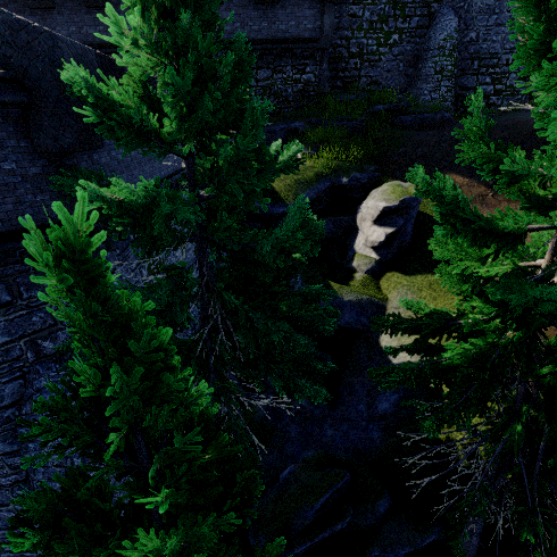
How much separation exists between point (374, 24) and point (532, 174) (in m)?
23.9

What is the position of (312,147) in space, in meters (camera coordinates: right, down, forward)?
(1.51, -5.92, 17.36)

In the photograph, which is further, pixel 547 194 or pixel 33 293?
pixel 33 293

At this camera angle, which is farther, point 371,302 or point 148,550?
point 371,302

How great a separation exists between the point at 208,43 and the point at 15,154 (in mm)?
4288

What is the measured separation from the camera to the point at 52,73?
21.5ft

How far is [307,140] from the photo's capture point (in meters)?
17.3

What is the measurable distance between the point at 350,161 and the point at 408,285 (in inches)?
285

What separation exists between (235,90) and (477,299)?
5.61m

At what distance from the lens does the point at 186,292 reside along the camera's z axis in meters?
7.02

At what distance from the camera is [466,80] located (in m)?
25.7

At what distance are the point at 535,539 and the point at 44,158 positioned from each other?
10187 mm

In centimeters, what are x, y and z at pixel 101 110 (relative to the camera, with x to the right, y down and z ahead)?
(-267, -249, 567)

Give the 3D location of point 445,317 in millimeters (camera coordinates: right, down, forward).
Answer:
(3016, 743, 6636)

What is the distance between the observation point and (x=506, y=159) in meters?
5.36

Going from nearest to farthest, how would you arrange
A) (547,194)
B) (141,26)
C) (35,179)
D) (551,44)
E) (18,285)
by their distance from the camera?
(551,44), (141,26), (547,194), (35,179), (18,285)

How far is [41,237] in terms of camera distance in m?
2.79

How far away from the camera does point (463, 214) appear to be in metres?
5.30

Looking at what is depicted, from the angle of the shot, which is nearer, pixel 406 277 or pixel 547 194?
pixel 547 194

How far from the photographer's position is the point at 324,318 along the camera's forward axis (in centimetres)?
750

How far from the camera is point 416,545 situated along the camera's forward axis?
7.76 meters

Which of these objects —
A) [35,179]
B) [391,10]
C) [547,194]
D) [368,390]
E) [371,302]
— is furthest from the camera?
[391,10]

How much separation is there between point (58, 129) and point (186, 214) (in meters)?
3.44
